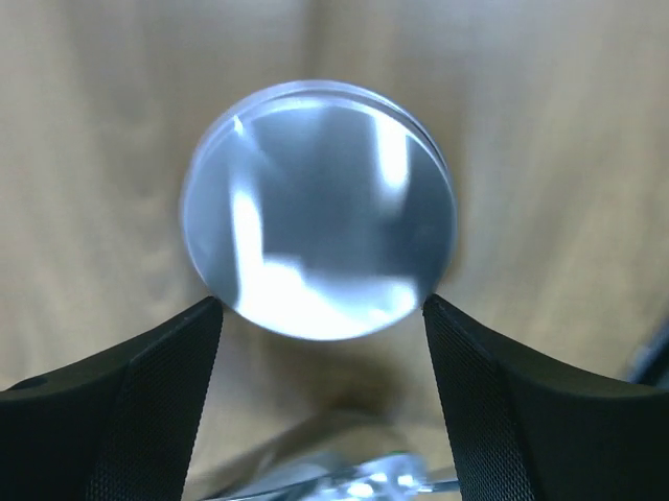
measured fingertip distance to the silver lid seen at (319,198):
5 cm
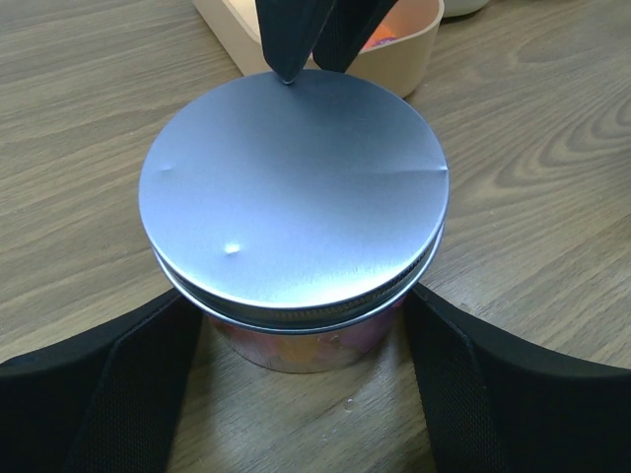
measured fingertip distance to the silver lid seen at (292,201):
6 cm
